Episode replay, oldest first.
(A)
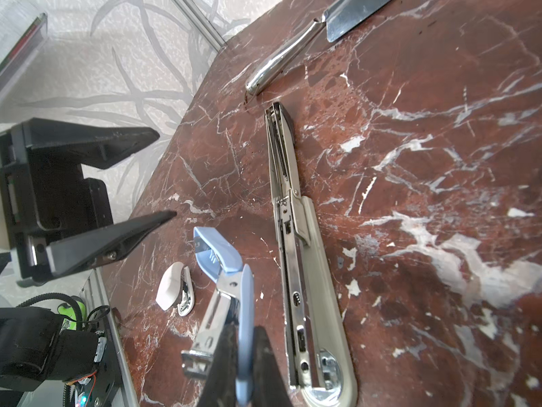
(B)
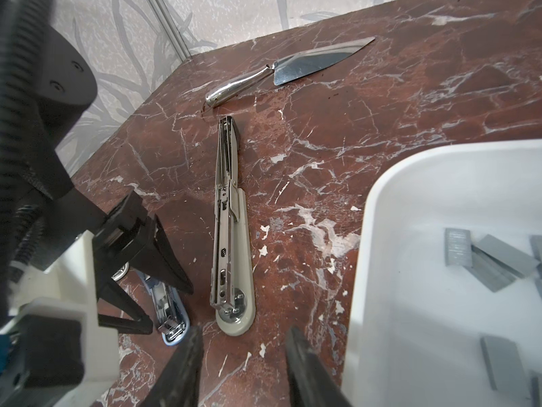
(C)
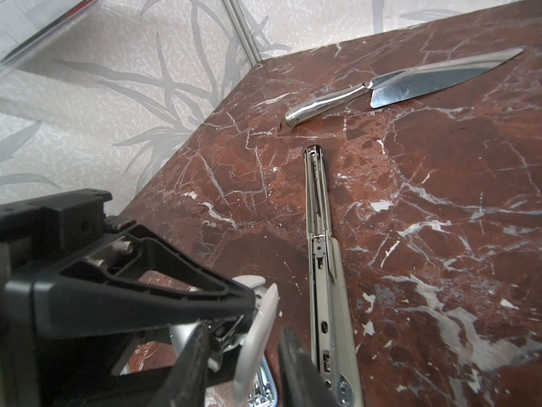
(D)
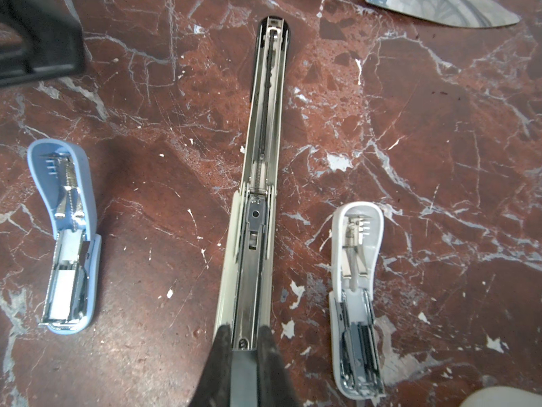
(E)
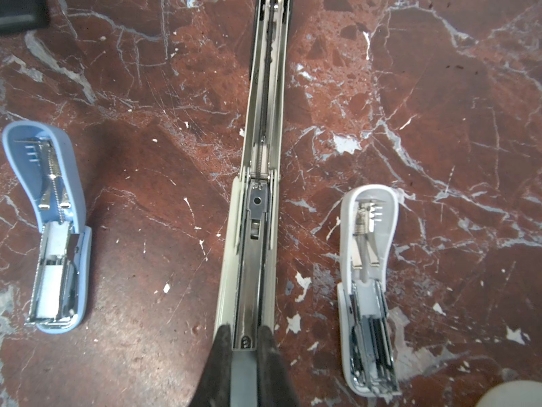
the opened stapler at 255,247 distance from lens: 12.7 cm
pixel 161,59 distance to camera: 17.4 cm
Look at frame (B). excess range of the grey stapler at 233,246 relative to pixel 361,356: 11.0 cm
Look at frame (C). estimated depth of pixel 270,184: 37.5 cm
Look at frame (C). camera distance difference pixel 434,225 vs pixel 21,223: 17.2 cm
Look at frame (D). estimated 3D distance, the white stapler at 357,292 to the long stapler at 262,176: 9.3 cm
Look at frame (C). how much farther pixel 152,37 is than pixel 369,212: 29.1 cm
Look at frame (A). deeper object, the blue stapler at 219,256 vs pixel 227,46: pixel 227,46
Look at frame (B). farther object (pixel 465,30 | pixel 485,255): pixel 465,30
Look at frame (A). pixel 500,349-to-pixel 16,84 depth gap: 31.1 cm
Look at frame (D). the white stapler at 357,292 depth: 15.4 cm
